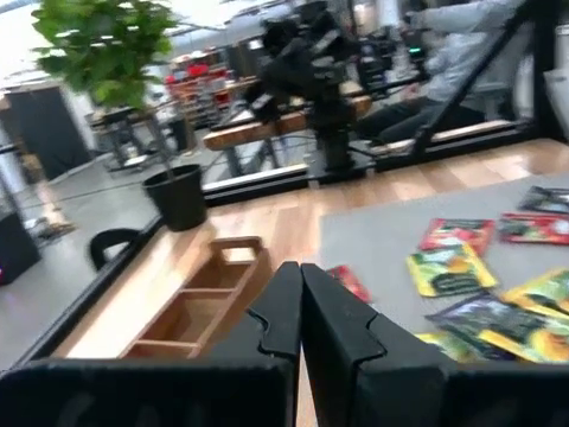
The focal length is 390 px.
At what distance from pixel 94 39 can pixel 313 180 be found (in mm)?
415

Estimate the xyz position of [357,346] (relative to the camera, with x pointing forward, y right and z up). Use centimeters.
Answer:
(6.3, 1.2, -2.2)

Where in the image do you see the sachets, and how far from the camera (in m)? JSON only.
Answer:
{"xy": [481, 314], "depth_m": 0.312}

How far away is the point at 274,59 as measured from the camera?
0.504 meters

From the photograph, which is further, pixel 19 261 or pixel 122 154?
pixel 122 154

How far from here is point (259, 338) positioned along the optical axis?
0.063 m

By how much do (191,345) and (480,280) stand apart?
0.853 ft

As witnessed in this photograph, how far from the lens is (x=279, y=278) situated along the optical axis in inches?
3.64

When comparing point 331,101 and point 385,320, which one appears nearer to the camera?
point 385,320

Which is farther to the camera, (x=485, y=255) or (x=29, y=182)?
(x=29, y=182)

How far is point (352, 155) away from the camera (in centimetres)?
74.8

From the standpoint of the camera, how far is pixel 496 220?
0.438 metres

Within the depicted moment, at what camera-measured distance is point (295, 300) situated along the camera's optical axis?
0.080 m

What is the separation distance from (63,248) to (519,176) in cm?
360.6

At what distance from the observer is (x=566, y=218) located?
404 mm

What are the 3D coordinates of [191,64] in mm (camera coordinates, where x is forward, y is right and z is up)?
(3582, -879, 1398)

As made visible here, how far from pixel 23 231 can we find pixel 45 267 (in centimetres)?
48.2

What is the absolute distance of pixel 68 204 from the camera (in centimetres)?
412.7
